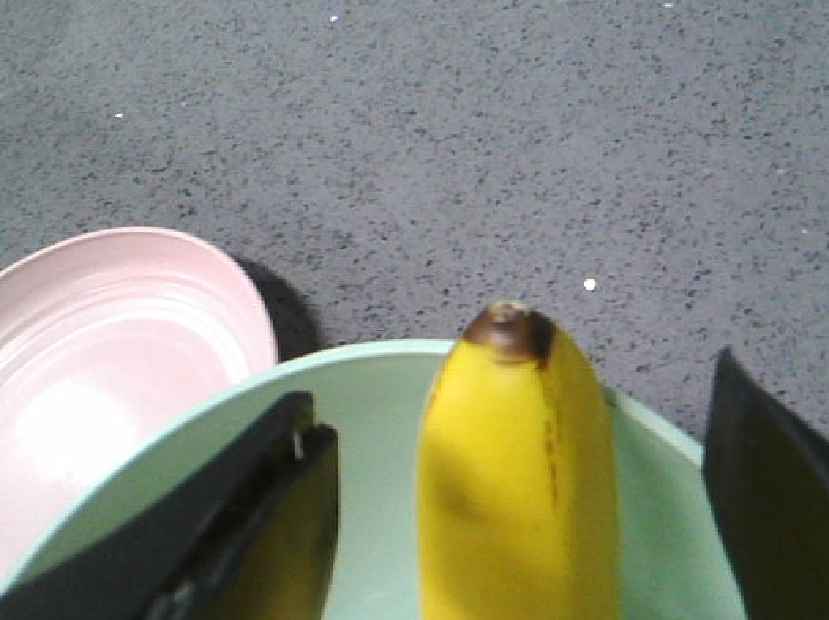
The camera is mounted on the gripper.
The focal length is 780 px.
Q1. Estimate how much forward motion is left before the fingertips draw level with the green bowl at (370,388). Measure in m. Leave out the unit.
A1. 0.069

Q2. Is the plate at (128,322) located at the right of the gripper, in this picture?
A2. no

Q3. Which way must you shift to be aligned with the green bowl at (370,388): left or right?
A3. left

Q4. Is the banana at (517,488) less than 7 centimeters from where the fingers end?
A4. yes

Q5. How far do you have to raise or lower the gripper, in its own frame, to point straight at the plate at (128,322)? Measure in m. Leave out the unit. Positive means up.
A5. -0.083

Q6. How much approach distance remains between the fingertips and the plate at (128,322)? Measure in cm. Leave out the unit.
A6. 19.9

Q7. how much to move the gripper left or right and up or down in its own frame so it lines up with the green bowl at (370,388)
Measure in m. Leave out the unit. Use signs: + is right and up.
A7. -0.036, -0.034

